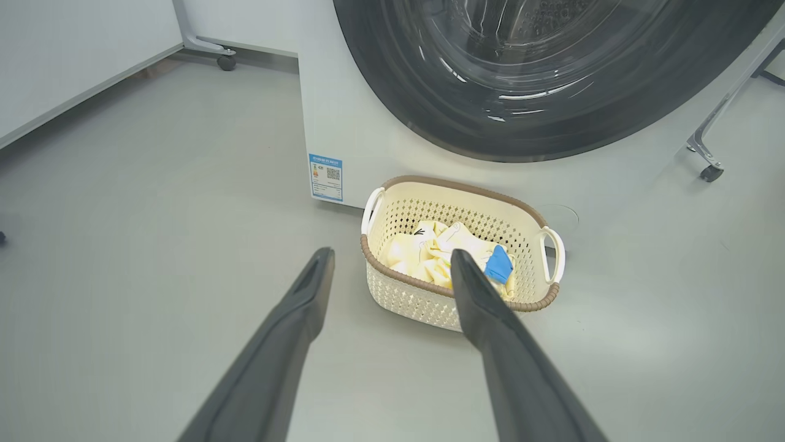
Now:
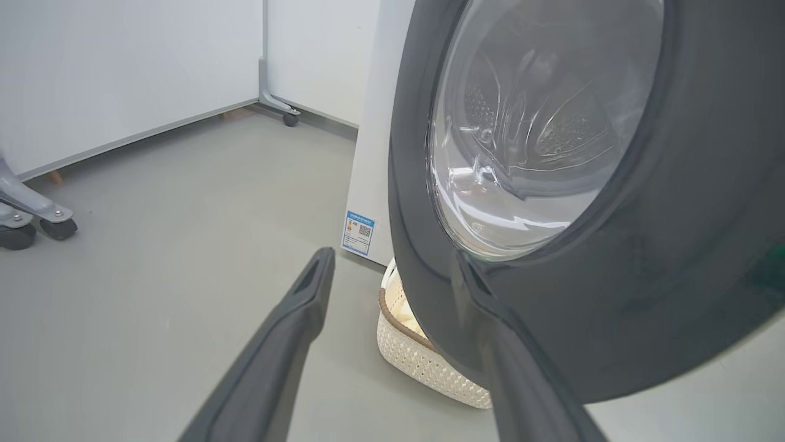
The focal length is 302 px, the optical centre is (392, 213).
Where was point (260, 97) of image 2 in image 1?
[184, 41]
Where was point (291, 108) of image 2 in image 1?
[223, 48]
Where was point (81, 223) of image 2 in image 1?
[9, 230]
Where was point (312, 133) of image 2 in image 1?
[254, 73]
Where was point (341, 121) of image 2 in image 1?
[285, 53]
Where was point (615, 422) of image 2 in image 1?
[619, 319]
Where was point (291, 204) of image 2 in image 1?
[246, 159]
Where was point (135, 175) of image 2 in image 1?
[58, 162]
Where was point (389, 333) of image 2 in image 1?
[380, 281]
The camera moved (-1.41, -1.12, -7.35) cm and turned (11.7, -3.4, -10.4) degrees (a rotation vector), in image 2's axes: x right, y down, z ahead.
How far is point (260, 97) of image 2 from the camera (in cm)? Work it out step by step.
Same point in image 1: (184, 41)
Lens distortion: small
With the camera's turn undone = (184, 41) rotated by (-11.7, 3.4, 10.4) degrees = (252, 91)
Disparity in x = 252 - 260 = -8 px, too small to triangulate
Depth ≈ 127.0 cm
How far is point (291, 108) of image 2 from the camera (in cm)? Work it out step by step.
Same point in image 1: (223, 48)
Lens distortion: small
With the camera's turn undone = (223, 48) rotated by (-11.7, 3.4, 10.4) degrees = (283, 102)
Disparity in x = 283 - 291 = -8 px, too small to triangulate
Depth ≈ 129.1 cm
